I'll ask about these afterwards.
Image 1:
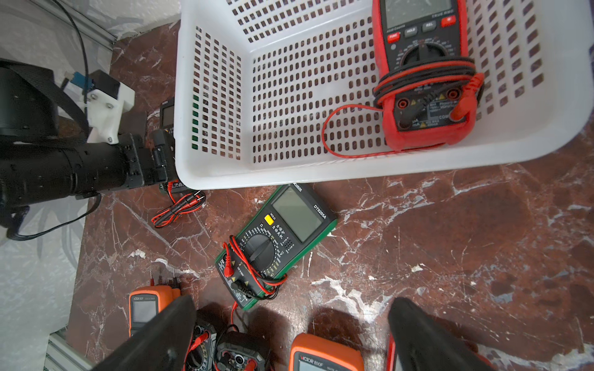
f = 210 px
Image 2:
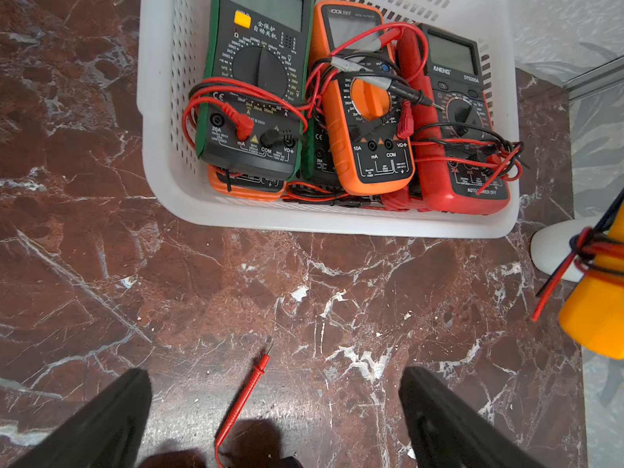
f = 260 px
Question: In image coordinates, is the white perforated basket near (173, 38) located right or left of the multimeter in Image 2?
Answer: left

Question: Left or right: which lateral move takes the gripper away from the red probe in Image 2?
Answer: right

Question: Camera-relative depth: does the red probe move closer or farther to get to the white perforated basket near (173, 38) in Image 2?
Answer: closer

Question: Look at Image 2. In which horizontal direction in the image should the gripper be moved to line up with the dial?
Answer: left

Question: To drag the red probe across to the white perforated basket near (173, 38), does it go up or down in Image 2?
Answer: up

